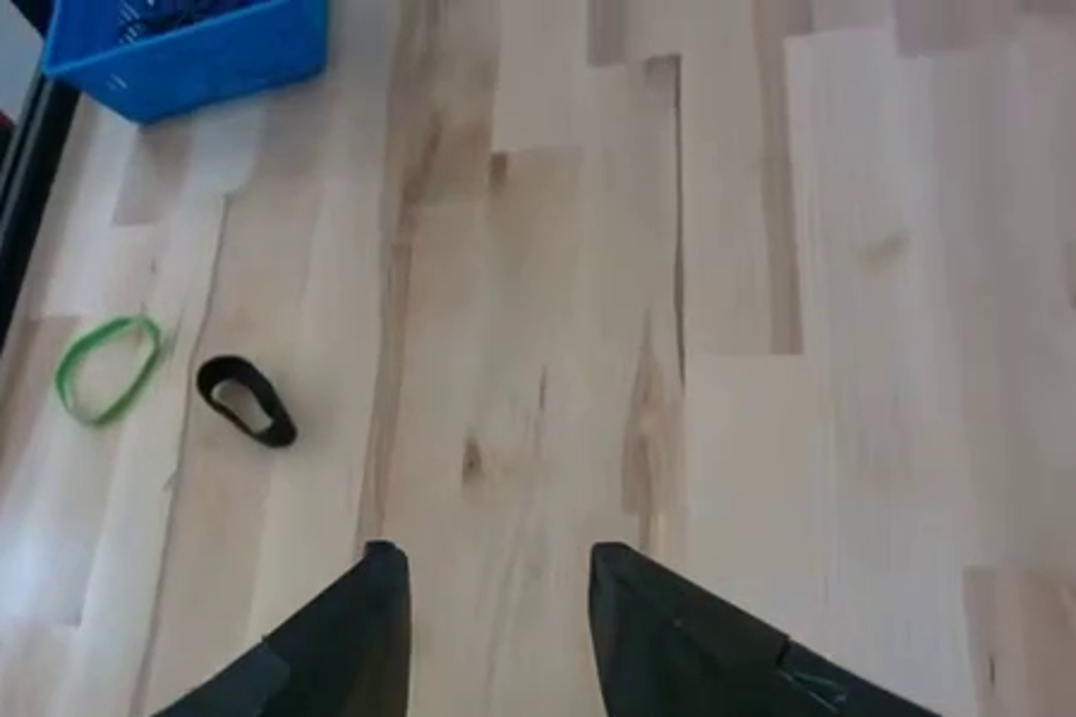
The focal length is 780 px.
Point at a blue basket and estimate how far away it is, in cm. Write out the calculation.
Pixel: (190, 49)
Edges: (41, 62), (324, 62)
Apparent size = 324 − 41 = 283 px
True size ≈ 14.9 cm
Distance from the camera = focal length × true size / apparent size = 780 × 14.9 / 283 = 41.1 cm
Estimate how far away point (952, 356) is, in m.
0.277
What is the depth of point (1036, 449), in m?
0.259
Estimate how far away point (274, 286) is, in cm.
38.3
